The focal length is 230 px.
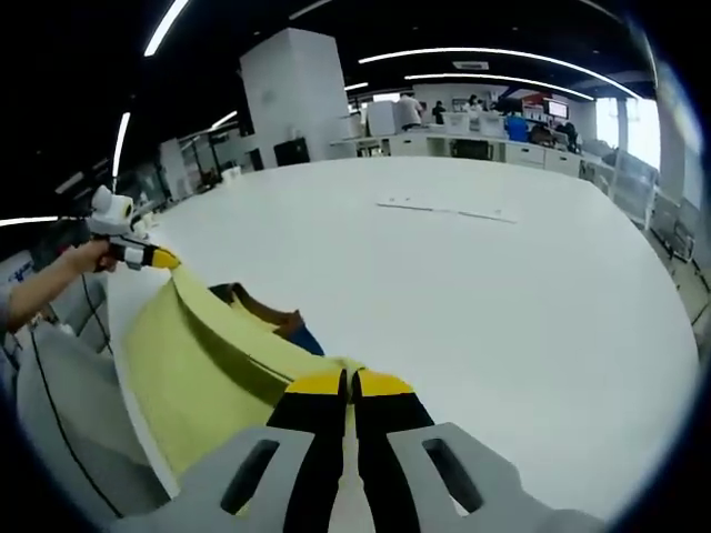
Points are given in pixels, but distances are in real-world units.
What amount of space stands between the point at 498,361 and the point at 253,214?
63.6 centimetres

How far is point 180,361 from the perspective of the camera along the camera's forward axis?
199 mm

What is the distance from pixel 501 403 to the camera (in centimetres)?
12.8

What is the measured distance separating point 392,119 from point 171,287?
2.451 meters

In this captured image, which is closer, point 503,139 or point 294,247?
point 294,247

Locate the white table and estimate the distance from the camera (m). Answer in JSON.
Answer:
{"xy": [500, 300], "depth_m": 0.214}

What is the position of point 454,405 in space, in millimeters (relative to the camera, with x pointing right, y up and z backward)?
(77, -103, -140)

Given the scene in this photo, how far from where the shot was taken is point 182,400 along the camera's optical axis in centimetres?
16.0

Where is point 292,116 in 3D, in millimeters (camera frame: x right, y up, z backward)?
(-727, 1886, -2439)

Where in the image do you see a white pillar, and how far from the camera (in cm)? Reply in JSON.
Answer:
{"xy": [296, 94], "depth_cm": 224.2}

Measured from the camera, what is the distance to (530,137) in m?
1.431

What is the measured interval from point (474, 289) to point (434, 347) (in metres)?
0.093

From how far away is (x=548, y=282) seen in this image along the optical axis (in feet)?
0.700

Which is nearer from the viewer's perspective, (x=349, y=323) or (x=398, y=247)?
(x=349, y=323)

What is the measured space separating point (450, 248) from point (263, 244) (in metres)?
0.328

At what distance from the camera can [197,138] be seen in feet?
14.779

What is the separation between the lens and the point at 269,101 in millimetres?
2436

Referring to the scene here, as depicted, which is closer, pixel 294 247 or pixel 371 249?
pixel 371 249

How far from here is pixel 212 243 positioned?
49.3 centimetres
